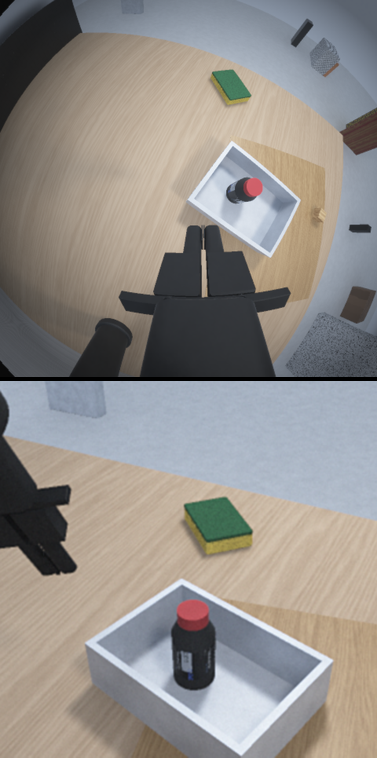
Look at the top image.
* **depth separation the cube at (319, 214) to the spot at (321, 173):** 5.0 cm
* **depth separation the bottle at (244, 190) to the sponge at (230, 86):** 9.5 cm
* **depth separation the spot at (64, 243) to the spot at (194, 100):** 7.6 cm
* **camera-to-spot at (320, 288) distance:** 114.3 cm
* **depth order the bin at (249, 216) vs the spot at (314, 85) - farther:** The spot at (314, 85)
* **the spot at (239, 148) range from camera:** 29.6 cm
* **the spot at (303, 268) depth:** 32.7 cm
